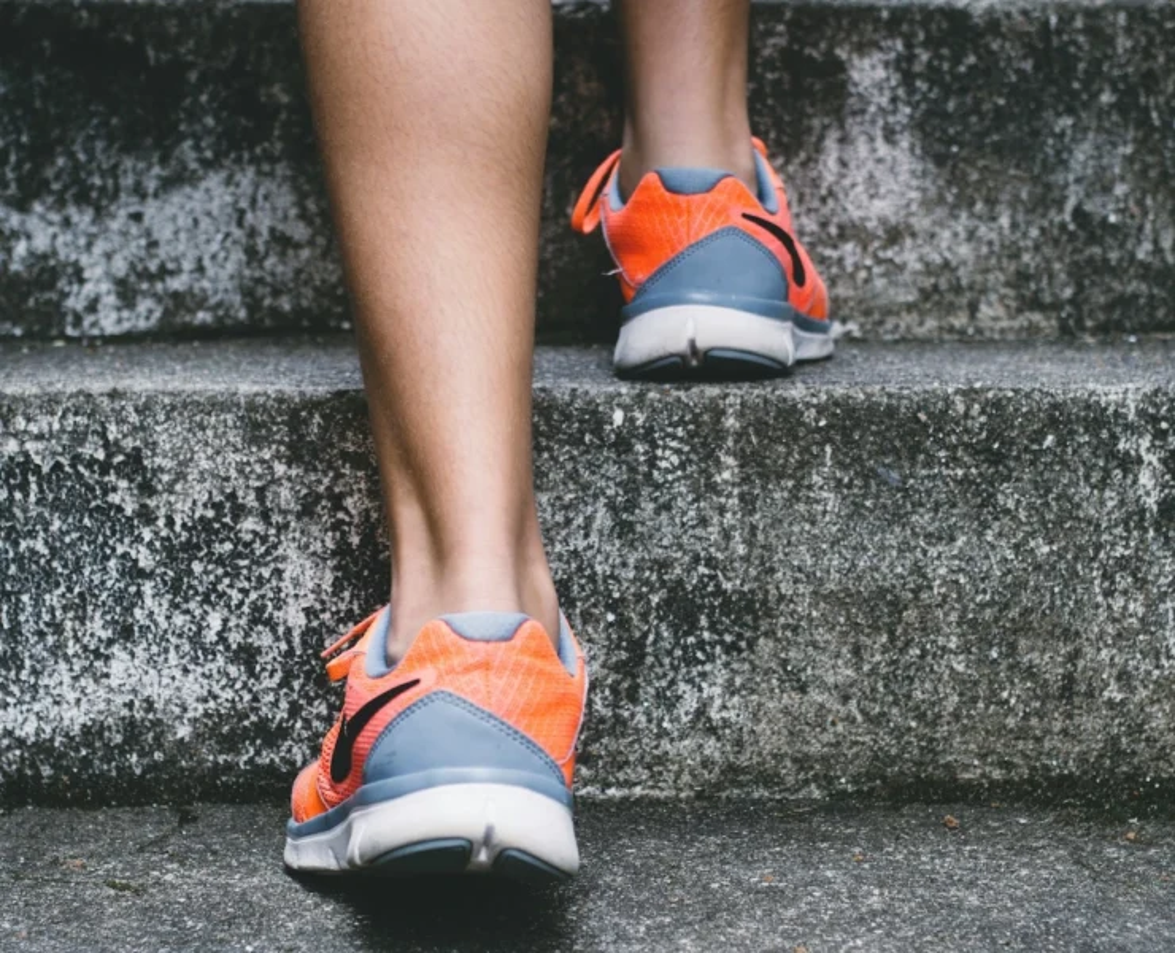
**Could you estimate how far the white midsole located at (446, 820) is from the camera (cm)? Just the number.**
70.2

